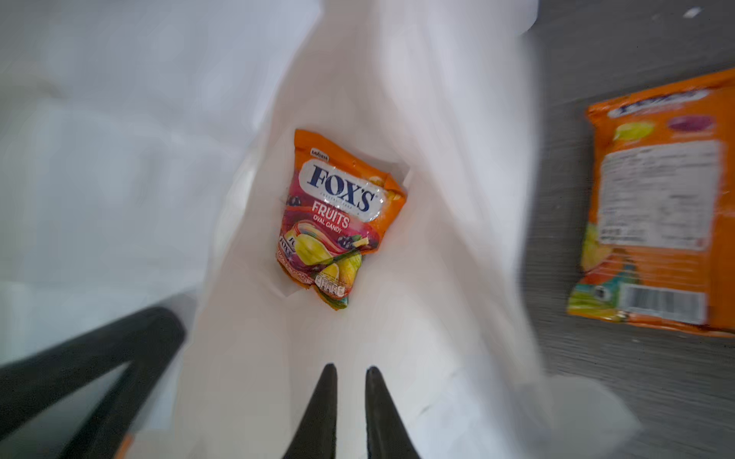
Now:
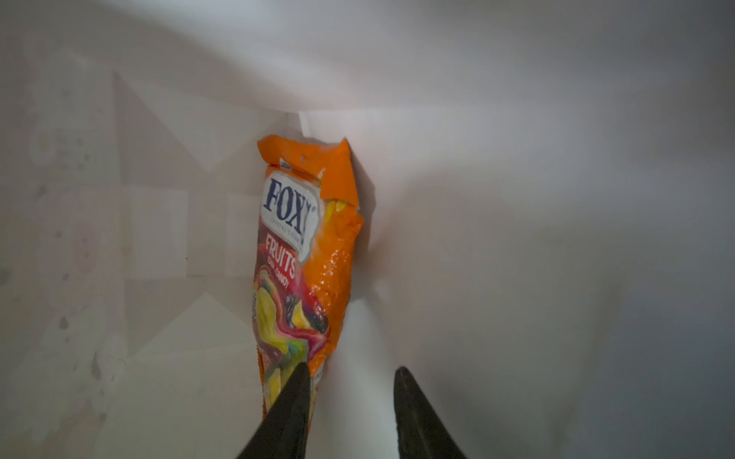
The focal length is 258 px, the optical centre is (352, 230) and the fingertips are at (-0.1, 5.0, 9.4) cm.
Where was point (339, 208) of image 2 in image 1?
[396, 198]
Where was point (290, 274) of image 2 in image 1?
[343, 225]
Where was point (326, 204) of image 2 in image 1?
[386, 195]
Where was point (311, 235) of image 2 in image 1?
[375, 209]
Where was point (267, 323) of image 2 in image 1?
[313, 253]
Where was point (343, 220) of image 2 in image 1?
[398, 204]
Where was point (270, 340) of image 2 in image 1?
[317, 261]
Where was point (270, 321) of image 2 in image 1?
[320, 251]
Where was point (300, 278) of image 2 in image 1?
[362, 227]
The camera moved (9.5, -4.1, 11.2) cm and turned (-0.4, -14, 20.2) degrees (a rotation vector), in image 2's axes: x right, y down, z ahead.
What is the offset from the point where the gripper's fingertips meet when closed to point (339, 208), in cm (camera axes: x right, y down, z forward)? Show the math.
In image 1: (396, 198)
Lens distortion: small
With the camera's turn undone = (396, 198) rotated by (0.4, 14, -20.2) degrees = (448, 168)
Parallax in x = 448 - 339 = 109 px
Pixels from centre = 448 - 352 = 96 px
Depth = (focal length * move right - pixels from centre * move ahead) / parallax = (258 * 9.5 - 96 * 11.2) / 109 = (2451 - 1075.2) / 109 = 1375.8 / 109 = 12.6 cm
Right of the camera = (x - centre x) * depth / focal length = (339 - 352) * 12.6 / 258 = -0.6 cm
Down from the camera = (y - centre y) * depth / focal length = (208 - 230) * 12.6 / 258 = -1.1 cm
Offset = (right, down, depth) - fingertips = (-0.6, -1.1, 12.6) - (-0.1, 5.0, 9.4) = (-0.5, -6.1, 3.2) cm
Would closing now pinch that exact spot? no
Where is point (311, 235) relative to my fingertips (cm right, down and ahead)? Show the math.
In image 1: (375, 209)
Lens distortion: small
With the camera's turn undone = (375, 209) rotated by (0.4, 14, -20.2) degrees = (430, 188)
Parallax in x = 430 - 311 = 119 px
Pixels from centre = 430 - 352 = 78 px
Depth = (focal length * move right - pixels from centre * move ahead) / parallax = (258 * 9.5 - 78 * 11.2) / 119 = (2451 - 873.6) / 119 = 1577.4 / 119 = 13.3 cm
Right of the camera = (x - centre x) * depth / focal length = (311 - 352) * 13.3 / 258 = -2.1 cm
Down from the camera = (y - centre y) * depth / focal length = (235 - 230) * 13.3 / 258 = 0.3 cm
Offset = (right, down, depth) - fingertips = (-2.1, 0.3, 13.3) - (-0.1, 5.0, 9.4) = (-2.0, -4.7, 3.9) cm
Would closing now pinch that exact spot? no
